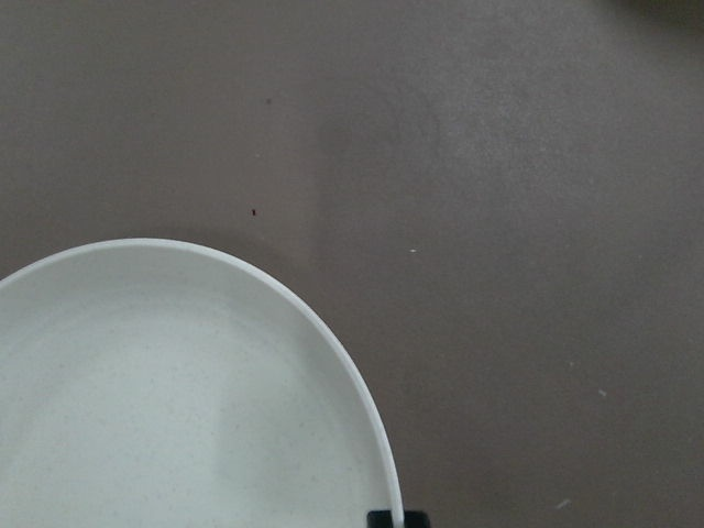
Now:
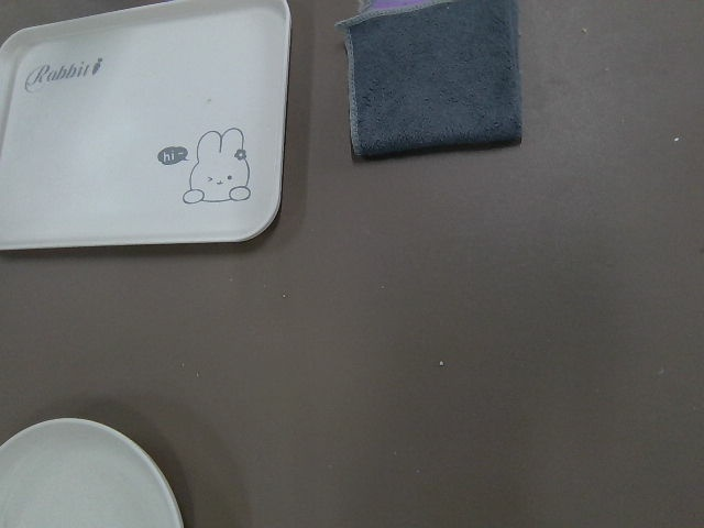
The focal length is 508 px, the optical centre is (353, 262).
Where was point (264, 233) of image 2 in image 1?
out of view
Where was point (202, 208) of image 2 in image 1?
out of view
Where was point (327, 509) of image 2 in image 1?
out of view
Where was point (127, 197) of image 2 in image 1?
out of view
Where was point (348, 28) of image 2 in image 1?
out of view
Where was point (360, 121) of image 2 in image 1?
out of view
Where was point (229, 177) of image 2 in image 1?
out of view
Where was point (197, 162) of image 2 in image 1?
out of view
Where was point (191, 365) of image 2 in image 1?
out of view
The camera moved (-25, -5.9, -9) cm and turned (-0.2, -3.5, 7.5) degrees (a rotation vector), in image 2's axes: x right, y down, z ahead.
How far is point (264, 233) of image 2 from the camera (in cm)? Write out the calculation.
Same point in image 1: out of view, so can't triangulate
Depth by eye: about 39.4 cm
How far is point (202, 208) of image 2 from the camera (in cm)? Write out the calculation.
Same point in image 1: out of view, so can't triangulate
Depth by eye: about 41.0 cm
